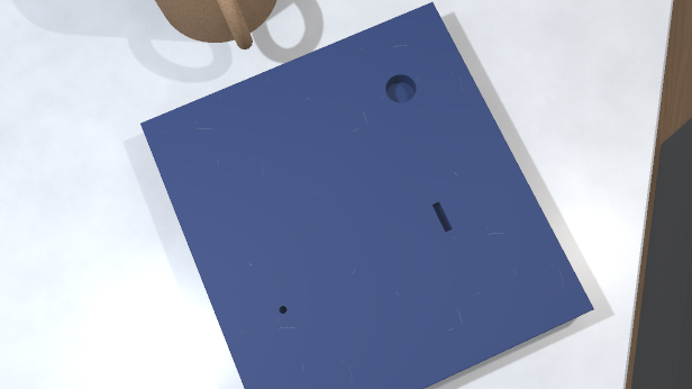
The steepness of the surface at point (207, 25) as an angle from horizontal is 90 deg.
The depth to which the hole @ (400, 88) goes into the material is 11 mm.
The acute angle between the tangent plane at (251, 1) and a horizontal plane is 90 deg.
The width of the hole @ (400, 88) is 19 mm.
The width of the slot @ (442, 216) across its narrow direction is 5 mm.
